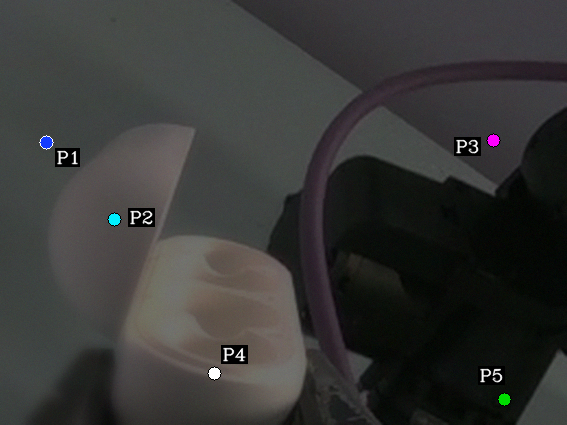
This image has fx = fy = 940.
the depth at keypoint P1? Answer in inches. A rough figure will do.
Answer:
25 inches
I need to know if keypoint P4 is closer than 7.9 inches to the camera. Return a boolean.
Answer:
true
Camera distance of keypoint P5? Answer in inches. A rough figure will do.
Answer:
14 inches
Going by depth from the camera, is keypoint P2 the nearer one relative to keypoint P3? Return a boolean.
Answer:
true
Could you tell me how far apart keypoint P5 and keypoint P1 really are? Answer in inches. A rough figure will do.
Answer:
16 inches
